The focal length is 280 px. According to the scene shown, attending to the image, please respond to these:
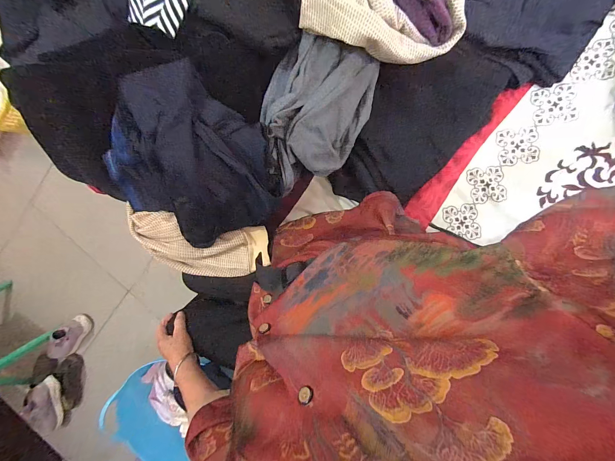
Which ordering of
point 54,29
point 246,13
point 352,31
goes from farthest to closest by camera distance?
point 54,29, point 246,13, point 352,31

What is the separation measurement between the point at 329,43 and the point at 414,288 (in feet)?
1.314

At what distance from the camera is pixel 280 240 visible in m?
0.513

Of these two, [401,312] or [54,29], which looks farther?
[54,29]

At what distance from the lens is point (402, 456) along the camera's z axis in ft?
0.503

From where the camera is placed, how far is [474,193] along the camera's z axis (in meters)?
0.534

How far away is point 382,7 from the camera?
15.35 inches

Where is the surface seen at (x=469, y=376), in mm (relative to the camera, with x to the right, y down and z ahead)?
(84, 76, 146)

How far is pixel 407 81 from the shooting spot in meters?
0.482

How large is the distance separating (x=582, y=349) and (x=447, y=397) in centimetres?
7.6

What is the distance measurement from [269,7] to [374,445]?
0.558 meters

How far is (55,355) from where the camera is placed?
1209 millimetres

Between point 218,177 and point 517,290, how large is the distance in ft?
1.312

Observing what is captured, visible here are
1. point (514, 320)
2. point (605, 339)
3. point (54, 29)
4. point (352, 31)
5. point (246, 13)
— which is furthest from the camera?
point (54, 29)

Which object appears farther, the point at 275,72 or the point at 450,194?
the point at 450,194

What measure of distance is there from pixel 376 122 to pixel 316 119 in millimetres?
125

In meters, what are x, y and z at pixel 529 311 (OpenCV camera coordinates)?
(0.143, 0.052, 0.181)

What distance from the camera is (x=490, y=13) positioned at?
46.2 centimetres

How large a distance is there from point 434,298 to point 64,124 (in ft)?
2.364

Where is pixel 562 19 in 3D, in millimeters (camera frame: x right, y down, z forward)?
(412, -342, 451)

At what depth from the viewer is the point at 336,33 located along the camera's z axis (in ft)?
1.315

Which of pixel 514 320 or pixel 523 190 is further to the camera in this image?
pixel 523 190

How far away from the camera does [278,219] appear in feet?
1.878
